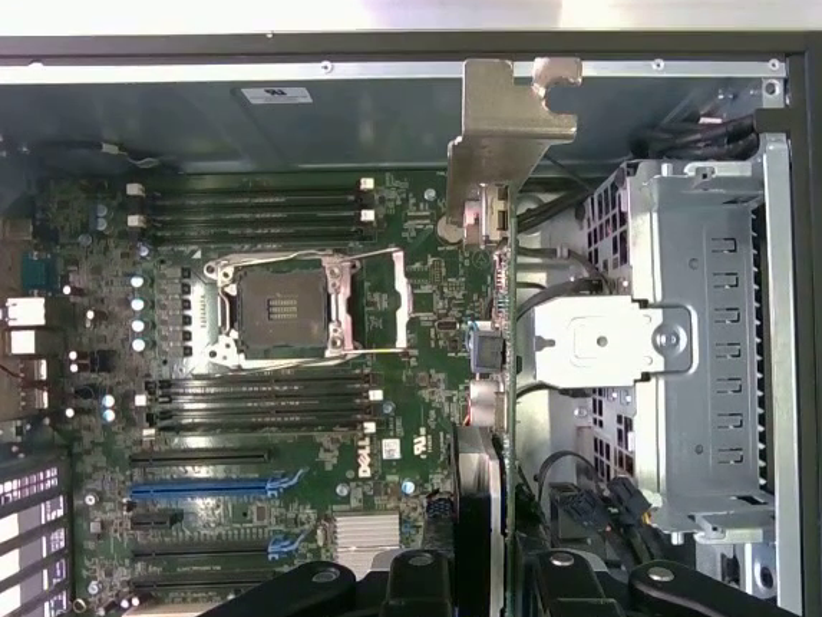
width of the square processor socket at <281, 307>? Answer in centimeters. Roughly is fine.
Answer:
6 centimeters
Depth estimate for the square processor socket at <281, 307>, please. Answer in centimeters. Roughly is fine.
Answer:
37 centimeters
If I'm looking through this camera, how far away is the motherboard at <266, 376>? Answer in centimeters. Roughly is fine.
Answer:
37 centimeters
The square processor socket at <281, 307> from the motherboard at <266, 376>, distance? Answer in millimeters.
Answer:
46 millimeters
